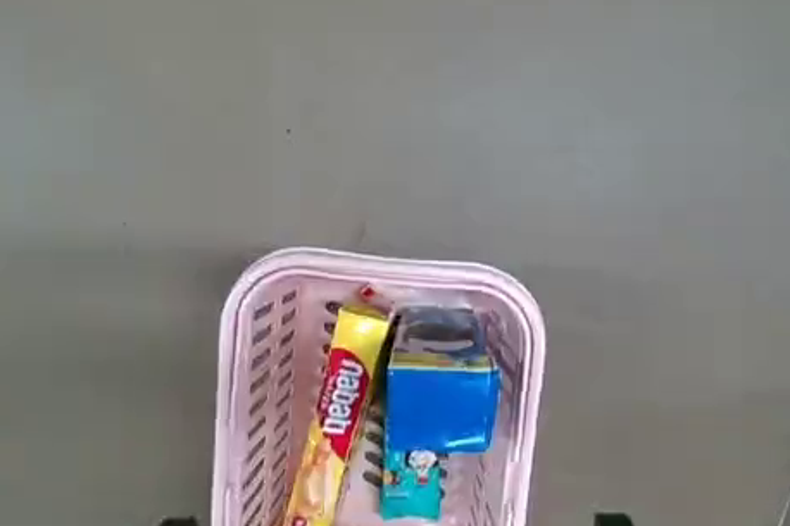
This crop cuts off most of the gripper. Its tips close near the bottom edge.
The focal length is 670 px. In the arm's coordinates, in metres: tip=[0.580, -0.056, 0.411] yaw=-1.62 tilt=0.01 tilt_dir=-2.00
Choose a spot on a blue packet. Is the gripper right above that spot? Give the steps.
Blue packet: pixel (444, 385)
Where the gripper would land: (425, 291)
Offset right in the image ~ 0.013 m
Offset up in the image ~ -0.032 m
Image right, in the arm's axes = (cos(yaw), sin(yaw)) = (cos(-1.62), sin(-1.62)) = (-0.049, -0.999)
Image up, in the arm's axes = (-sin(yaw), cos(yaw)) = (0.999, -0.049)
Move = offset right * image right + offset up * image up = 0.013 * (-0.049, -0.999) + (-0.032) * (0.999, -0.049) = (-0.033, -0.011) m
Target = tip + move = (0.580, -0.056) + (-0.033, -0.011) = (0.547, -0.067) m
Distance to move = sqrt((-0.033)**2 + (-0.011)**2) = 0.035 m
Lined up (within 0.02 m)? 0.035 >= 0.02, so no
